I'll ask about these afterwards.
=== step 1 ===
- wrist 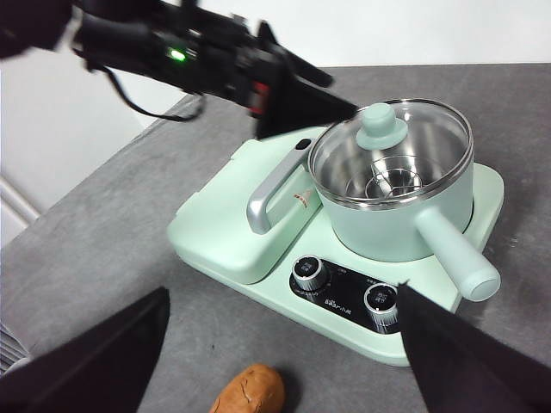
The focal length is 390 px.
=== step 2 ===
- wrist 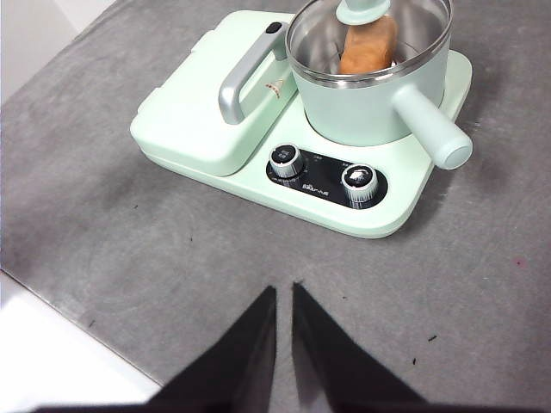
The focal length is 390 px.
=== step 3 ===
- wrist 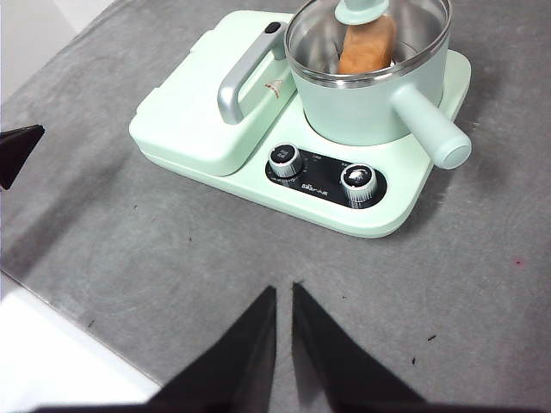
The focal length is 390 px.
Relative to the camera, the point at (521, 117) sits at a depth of 442 millimeters.
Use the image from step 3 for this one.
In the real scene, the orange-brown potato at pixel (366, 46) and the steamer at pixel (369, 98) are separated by 58 millimeters, point to point.
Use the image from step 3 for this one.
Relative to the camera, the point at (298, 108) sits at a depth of 465 millimeters.
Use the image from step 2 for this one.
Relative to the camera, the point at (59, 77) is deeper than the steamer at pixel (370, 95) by 436 millimeters.
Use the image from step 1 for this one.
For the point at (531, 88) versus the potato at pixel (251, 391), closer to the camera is the potato at pixel (251, 391).
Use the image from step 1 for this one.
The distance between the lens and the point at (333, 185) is 406 millimeters.
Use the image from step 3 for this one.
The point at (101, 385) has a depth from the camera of 400 millimeters.
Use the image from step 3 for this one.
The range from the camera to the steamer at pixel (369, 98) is 351 millimeters.
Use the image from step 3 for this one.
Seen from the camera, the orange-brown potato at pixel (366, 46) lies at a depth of 371 millimeters.
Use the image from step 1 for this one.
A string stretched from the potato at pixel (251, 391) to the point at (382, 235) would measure 191 millimeters.
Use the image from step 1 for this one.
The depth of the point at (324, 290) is 399 millimeters.
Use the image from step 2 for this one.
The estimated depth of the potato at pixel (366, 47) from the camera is 371 millimeters.
